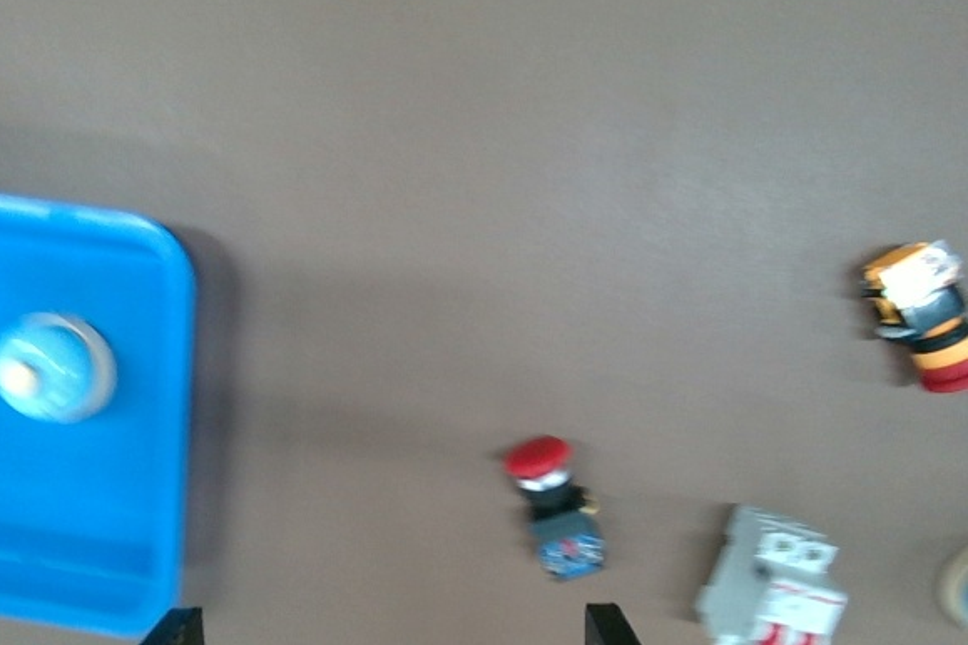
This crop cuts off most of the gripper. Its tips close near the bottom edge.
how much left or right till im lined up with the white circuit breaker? Right by 18.3 cm
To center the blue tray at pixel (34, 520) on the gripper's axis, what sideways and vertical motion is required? Left by 25.6 cm, then down by 6.3 cm
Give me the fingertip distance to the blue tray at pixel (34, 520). ~37.2 cm
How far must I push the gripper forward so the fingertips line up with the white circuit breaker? ~15.6 cm
